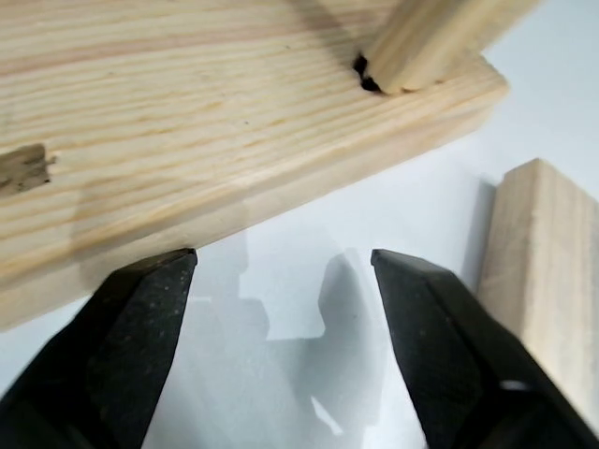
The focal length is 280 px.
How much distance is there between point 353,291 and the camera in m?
0.108

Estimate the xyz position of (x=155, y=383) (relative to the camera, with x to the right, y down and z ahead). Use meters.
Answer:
(-0.036, 0.038, 0.074)

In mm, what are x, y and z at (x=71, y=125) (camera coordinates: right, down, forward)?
(-66, -34, 84)

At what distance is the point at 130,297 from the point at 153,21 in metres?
0.102

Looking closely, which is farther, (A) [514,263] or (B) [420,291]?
(A) [514,263]

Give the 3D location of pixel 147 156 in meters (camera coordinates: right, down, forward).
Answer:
(-0.043, -0.024, 0.083)

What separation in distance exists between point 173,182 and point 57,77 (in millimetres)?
55

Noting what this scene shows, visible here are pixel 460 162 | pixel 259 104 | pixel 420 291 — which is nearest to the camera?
pixel 420 291

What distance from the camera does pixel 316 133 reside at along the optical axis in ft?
0.315

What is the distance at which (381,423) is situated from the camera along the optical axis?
9.1cm

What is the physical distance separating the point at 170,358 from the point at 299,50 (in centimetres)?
11.8

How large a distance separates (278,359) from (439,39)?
0.366 feet

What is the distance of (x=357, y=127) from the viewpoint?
0.328ft

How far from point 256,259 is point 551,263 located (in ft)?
0.340

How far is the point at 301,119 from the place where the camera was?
9.7 cm

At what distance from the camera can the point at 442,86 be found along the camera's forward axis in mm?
117

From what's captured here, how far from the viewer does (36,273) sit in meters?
0.073

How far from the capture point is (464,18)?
7.9cm

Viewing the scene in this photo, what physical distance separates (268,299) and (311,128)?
6.2cm

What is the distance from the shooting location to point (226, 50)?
0.104 meters

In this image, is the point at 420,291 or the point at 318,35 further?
the point at 318,35

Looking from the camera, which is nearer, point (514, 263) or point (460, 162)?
point (514, 263)

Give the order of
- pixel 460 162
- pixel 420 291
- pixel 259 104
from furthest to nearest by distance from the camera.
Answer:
pixel 460 162
pixel 259 104
pixel 420 291
